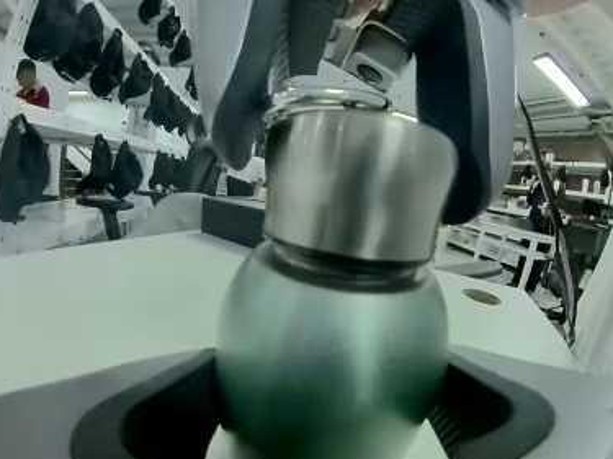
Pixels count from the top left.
<question>Can u tell how long the brushed steel lid located at <360, 182> is
Report lengths in m.</question>
<answer>0.054 metres</answer>
<question>width of the brushed steel lid located at <360, 182>? Report lengths in m.</question>
<answer>0.038 metres</answer>
<question>Estimate the camera's range to the brushed steel lid located at <360, 182>. Report lengths in m.</question>
<answer>0.062 metres</answer>
